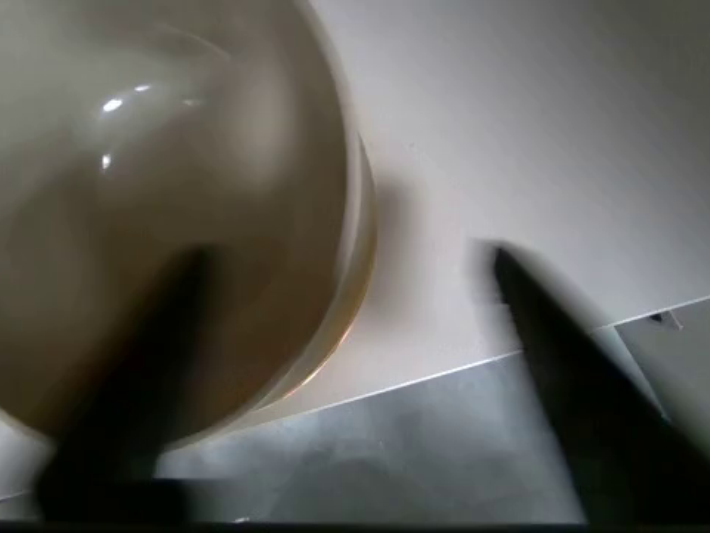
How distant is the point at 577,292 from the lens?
194mm

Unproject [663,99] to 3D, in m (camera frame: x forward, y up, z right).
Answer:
(0.180, 0.059, 0.109)

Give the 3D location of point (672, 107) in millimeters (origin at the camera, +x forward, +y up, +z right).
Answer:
(180, 57, 112)

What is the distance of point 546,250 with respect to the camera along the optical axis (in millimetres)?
192

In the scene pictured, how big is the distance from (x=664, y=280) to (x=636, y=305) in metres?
0.01

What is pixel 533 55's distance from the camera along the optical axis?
184 millimetres

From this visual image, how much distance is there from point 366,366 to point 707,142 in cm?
15.0

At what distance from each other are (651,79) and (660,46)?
0.037 feet

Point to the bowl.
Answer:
(126, 222)

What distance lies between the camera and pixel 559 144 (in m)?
0.18

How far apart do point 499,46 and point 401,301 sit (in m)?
0.10

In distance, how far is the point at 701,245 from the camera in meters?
0.19

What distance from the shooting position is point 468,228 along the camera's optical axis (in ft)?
0.63

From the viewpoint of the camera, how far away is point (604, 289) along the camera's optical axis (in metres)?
0.19

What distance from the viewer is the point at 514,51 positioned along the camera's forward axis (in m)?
0.18
